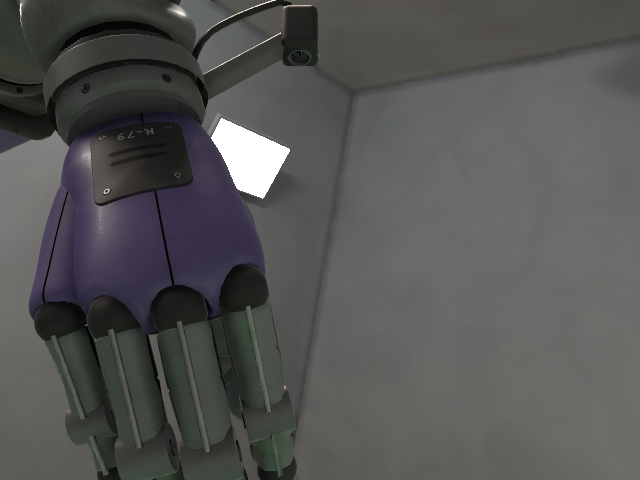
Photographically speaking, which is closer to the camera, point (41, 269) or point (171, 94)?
point (41, 269)

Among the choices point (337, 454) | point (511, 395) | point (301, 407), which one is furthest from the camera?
point (301, 407)

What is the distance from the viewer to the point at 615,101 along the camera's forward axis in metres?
2.666

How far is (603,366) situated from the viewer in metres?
2.453

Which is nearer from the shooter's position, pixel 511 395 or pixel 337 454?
pixel 511 395

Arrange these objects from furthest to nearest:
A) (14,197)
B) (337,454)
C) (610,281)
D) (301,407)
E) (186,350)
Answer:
(301,407) → (337,454) → (610,281) → (14,197) → (186,350)

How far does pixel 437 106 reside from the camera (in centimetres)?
332.6

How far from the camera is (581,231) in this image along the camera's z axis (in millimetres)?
2637

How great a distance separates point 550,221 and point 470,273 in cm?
45.7

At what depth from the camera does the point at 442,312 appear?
118.56 inches

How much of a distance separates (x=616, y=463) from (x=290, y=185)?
82.15 inches

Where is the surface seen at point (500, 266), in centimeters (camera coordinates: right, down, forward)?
(87.0, 12.8, 285.7)

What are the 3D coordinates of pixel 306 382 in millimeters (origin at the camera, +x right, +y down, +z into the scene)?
(-80, 845, 3514)

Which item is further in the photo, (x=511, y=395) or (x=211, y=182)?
(x=511, y=395)

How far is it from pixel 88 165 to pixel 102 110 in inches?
0.98

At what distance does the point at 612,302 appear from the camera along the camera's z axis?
248.5cm

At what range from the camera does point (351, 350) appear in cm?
334.4

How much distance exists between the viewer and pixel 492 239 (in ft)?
9.571

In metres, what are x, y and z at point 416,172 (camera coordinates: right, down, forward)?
(0.541, -0.378, 3.321)

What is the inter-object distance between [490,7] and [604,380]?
5.480 ft

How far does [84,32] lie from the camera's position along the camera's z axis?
23.4 cm

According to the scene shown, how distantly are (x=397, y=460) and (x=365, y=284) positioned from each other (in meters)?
0.953

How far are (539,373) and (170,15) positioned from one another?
8.773 ft
